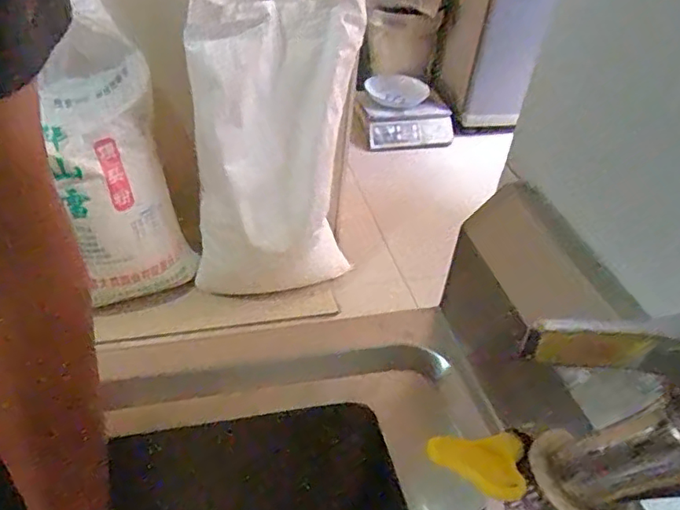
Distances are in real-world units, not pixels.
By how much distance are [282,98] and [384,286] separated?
888 millimetres

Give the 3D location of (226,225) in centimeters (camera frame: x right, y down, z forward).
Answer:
(-29.7, -7.6, 151.6)

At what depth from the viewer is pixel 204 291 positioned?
5.224 ft

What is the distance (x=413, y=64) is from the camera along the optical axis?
2326 millimetres

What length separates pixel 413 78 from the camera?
229.5cm

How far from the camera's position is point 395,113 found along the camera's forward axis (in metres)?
2.232

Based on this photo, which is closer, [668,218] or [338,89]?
[668,218]

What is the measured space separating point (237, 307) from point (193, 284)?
138 millimetres

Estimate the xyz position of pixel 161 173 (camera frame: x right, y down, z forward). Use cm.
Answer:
(-45.9, -21.0, 148.5)

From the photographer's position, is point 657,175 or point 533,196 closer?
point 657,175

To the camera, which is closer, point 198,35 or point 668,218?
point 668,218

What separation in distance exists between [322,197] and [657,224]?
1.141 m

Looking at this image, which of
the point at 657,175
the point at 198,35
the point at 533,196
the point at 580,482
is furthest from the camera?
the point at 198,35

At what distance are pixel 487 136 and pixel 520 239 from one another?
175.6cm

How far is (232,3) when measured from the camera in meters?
1.271

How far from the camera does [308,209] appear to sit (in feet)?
4.715

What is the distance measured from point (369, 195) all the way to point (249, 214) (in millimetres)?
825

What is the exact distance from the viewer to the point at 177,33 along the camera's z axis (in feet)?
4.735

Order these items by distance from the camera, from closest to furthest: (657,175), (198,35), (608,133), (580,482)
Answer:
(580,482) → (657,175) → (608,133) → (198,35)

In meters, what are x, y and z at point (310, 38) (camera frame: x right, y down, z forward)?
(-0.068, -0.483, 1.323)

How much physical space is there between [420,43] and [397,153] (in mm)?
458

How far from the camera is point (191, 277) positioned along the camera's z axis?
1.597 metres

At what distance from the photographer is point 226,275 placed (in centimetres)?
157.8
